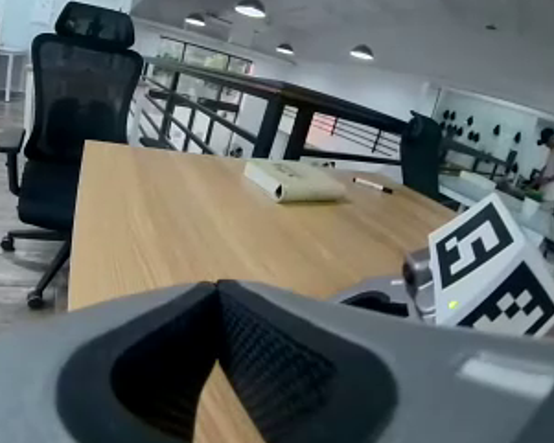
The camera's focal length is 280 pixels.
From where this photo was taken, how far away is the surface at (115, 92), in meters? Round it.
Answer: From the lens, the surface at (115, 92) is about 1.04 m away.
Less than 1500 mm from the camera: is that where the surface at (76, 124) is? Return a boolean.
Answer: True
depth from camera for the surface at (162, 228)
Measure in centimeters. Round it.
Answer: Measured from the camera, the surface at (162, 228) is 38 cm away.
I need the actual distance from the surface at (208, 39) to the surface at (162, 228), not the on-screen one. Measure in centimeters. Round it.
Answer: The segment joining the surface at (208, 39) and the surface at (162, 228) has a length of 759 cm.
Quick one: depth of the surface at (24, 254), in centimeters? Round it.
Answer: Relative to the camera, the surface at (24, 254) sits at a depth of 102 cm.
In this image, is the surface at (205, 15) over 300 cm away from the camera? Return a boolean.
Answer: True
